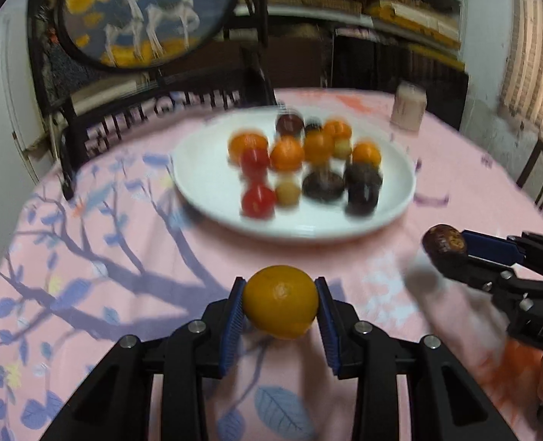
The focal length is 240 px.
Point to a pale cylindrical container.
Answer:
(408, 107)

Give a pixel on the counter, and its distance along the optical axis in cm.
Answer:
(126,248), 18.0 cm

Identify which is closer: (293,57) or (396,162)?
(396,162)

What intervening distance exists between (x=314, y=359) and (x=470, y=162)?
0.43 metres

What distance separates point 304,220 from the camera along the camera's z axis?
197 millimetres

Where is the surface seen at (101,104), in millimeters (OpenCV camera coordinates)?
(-264, -179, 259)

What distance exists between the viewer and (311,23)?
2.811 feet

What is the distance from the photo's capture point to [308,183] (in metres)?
0.21

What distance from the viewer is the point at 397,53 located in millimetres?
1483

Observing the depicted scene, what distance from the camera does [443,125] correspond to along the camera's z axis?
1.417 feet

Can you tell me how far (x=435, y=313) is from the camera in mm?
137

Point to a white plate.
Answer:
(202,194)

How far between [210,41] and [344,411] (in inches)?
18.91

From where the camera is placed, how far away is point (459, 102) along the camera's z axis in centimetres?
104.4

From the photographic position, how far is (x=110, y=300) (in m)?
0.14

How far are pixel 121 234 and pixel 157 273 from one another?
7.1 cm

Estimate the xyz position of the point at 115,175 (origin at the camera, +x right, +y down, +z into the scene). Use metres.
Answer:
(-0.213, -0.062, 0.264)

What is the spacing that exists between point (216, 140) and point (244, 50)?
21.3 cm

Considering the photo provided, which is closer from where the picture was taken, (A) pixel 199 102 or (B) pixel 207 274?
(B) pixel 207 274

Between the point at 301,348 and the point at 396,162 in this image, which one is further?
the point at 396,162
